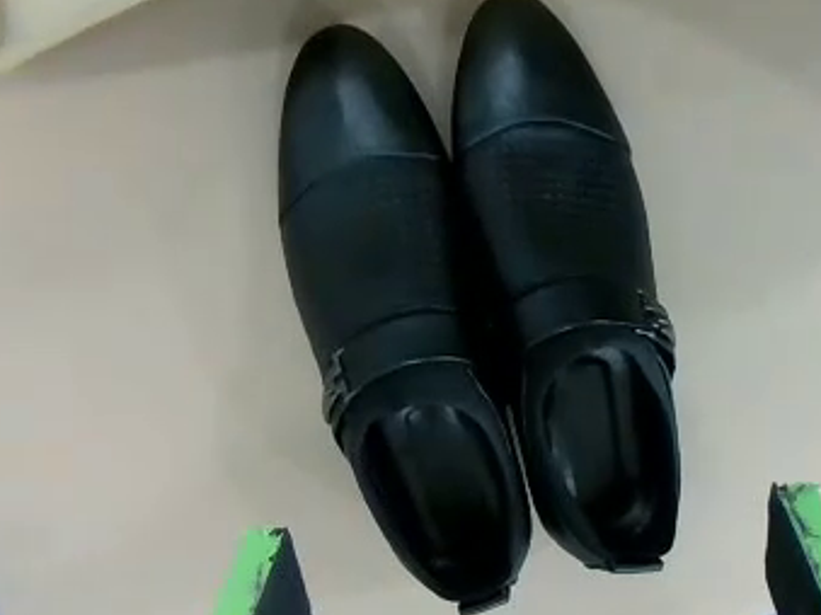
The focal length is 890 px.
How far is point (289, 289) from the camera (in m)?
0.43
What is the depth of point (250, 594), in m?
0.12
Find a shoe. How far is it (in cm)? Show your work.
Location: (369, 197)
Edge pixels: (325, 32), (460, 609)
Size in the image = √((460 − 325)² + (609 − 32)²) = 593 px
Actual size ≈ 26.5 cm
Depth = focal length × actual size ÷ size in the image = 890 × 26.5 ÷ 593 = 39.8 cm
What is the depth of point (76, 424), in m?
0.43
